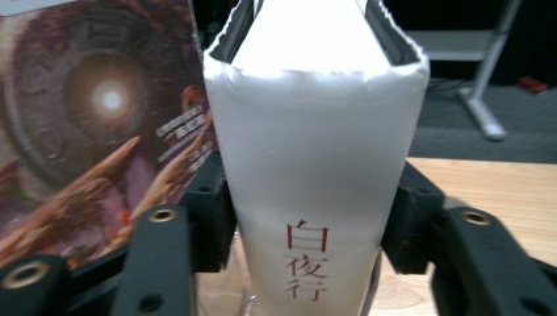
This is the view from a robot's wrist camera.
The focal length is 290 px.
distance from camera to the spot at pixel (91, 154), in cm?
15.3cm

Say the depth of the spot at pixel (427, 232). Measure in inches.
3.0in

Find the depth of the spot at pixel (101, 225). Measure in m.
0.163m

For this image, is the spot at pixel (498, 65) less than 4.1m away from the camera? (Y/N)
Y

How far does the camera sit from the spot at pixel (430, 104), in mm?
1620mm

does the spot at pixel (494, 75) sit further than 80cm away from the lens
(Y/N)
Y

